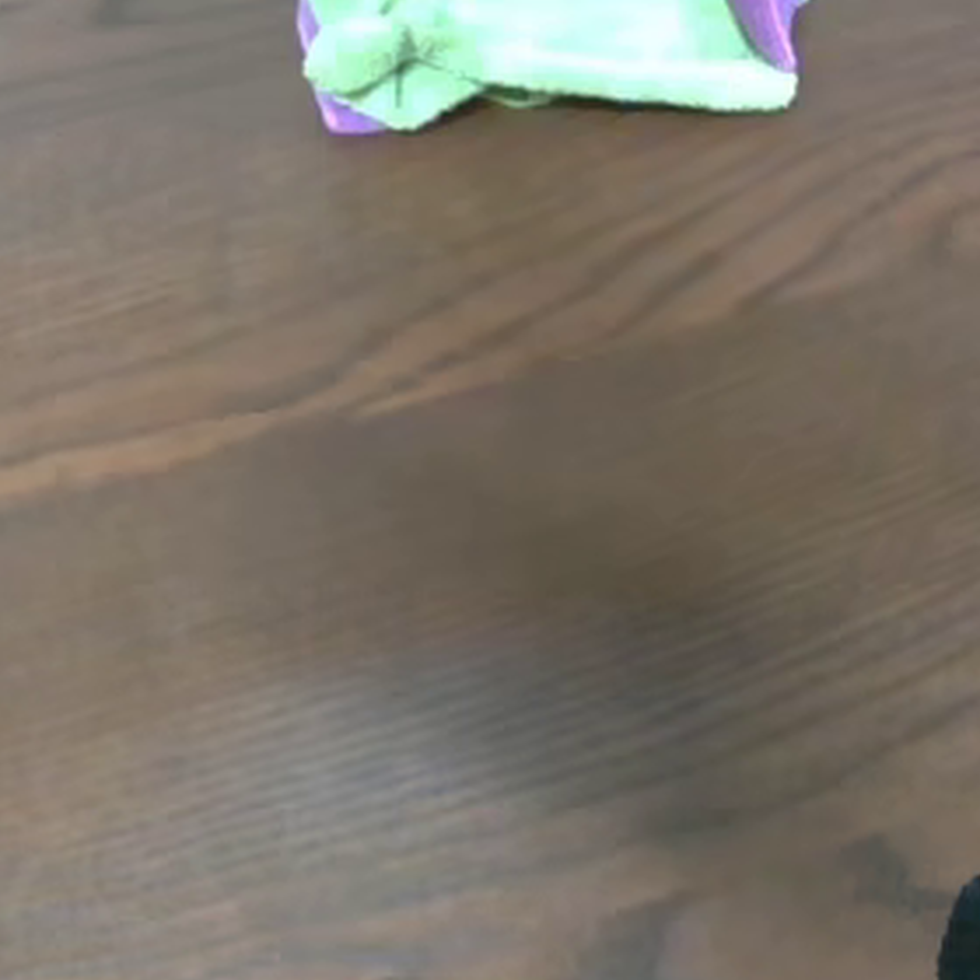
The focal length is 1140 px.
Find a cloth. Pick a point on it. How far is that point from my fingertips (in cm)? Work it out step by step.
Where the fingertips would meet: at (379, 955), depth ~ 9.5 cm
Cloth: at (519, 19), depth ~ 41.2 cm
Forward = object depth - fingertip depth = 41.2 - 9.5 = 31.7 cm
Right of the fingertips ~ 5.0 cm
Down from the fingertips ~ -22.4 cm
Straight-line distance = sqrt(forward**2 + right**2 + down**2) = sqrt(31.7**2 + 5.0**2 + (-22.4)**2) = 39.1 cm
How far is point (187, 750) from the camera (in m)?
0.340
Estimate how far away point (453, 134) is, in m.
0.456
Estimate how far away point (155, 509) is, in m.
0.383
